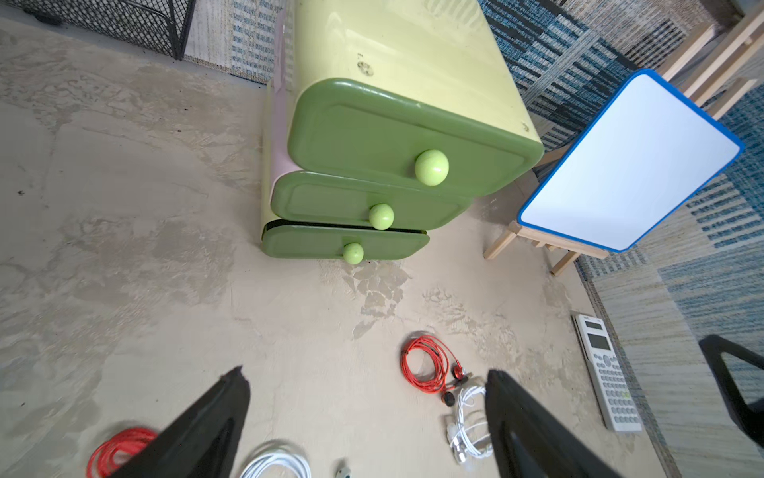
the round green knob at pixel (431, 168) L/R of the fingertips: Right
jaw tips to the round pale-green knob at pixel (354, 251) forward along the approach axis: 193 mm
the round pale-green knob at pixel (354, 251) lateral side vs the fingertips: Left
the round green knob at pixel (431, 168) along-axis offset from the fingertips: 117 mm
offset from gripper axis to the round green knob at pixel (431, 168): Right 42 mm, then up 43 mm
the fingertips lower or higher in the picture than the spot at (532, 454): Higher
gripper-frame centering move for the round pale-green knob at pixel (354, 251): Left 17 mm, then down 63 mm
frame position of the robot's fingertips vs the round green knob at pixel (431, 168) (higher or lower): Lower
